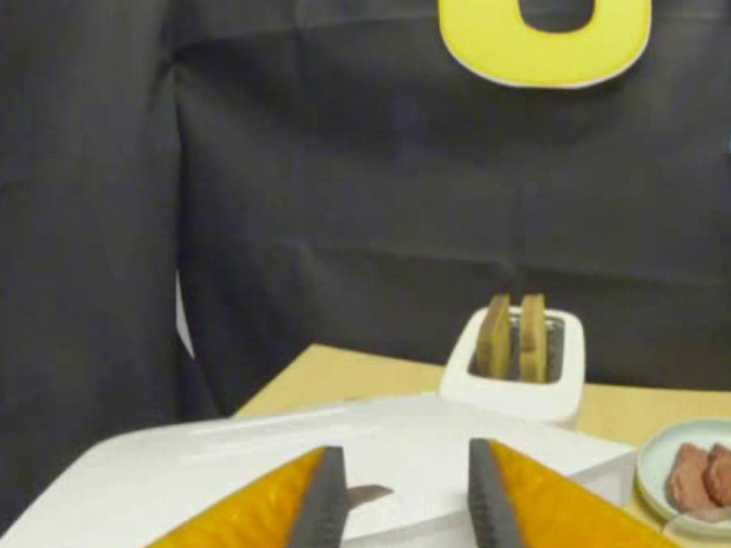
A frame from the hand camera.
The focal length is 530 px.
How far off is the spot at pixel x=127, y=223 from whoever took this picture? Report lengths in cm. Approximately 85.9 cm.
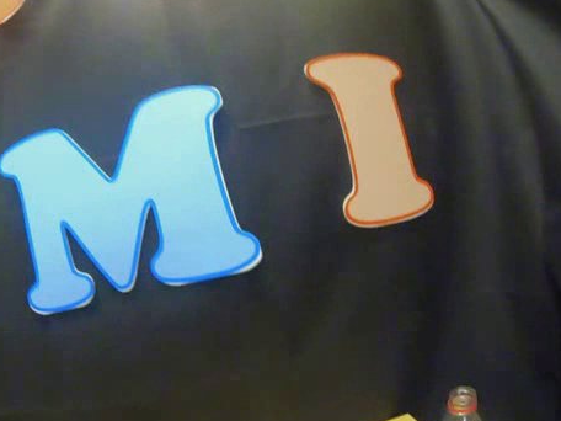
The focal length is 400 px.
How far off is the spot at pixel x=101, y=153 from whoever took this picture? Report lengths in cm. Approximately 50.1 cm.
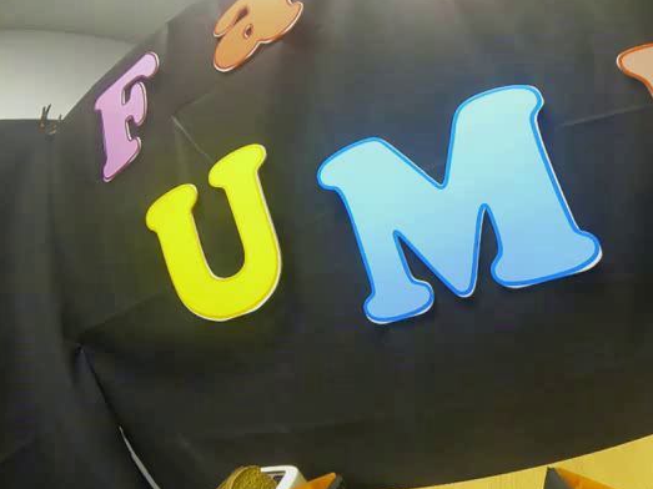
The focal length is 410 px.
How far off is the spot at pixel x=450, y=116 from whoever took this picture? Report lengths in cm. Approximately 50.9 cm.
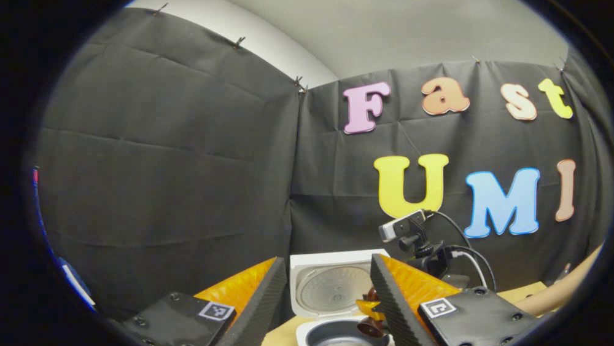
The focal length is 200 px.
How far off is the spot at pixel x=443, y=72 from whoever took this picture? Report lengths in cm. Approximately 74.2 cm.
